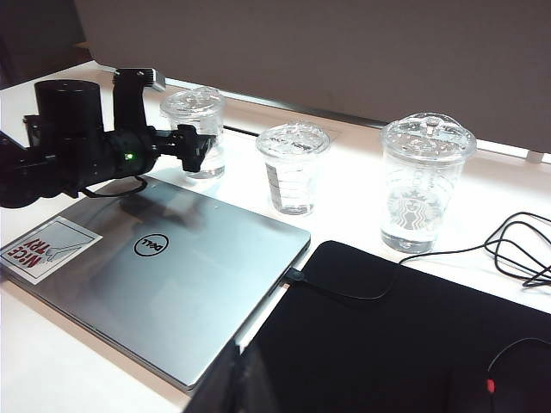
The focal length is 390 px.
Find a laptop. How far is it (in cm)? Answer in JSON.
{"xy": [161, 268], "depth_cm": 44.2}
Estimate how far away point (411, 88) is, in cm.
67.7
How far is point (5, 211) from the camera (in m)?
0.575
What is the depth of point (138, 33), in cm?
95.7
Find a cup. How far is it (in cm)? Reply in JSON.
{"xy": [427, 146], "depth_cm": 39.7}
